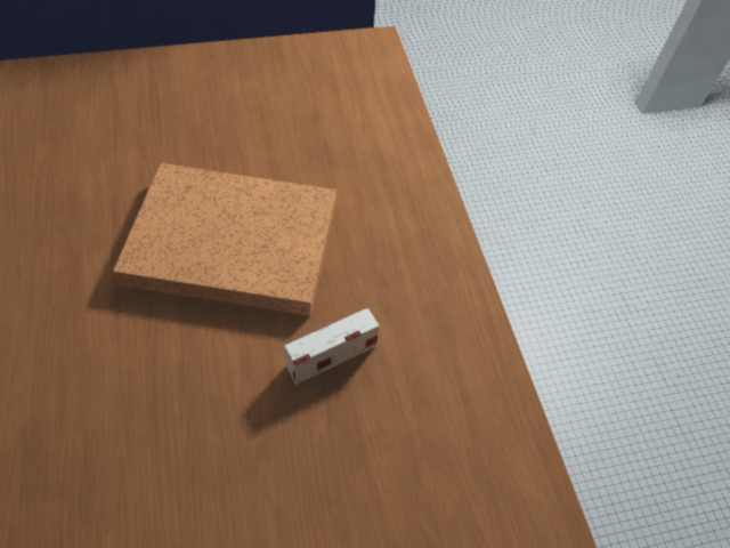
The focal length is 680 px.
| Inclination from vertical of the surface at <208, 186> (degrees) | 90° |
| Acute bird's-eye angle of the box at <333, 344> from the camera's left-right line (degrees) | 29° |
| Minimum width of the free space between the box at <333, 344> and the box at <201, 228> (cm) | 4 centimetres |
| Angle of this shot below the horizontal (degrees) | 56° |
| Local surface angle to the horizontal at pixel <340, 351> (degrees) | 89° |
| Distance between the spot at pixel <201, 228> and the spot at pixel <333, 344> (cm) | 21 centimetres |
